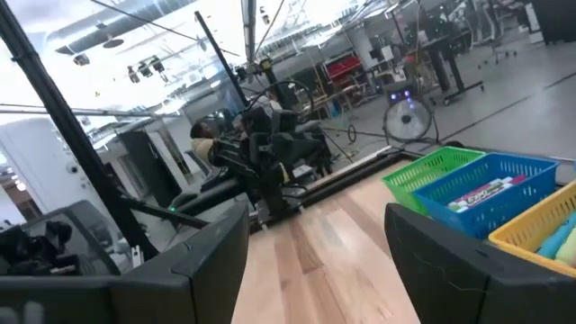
The blue basket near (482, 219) lies ahead of the gripper tips, along the gripper axis, by 0.23 m.
Lining up the fingers on the blue basket means moving them 0.24 m to the right and 0.14 m down.
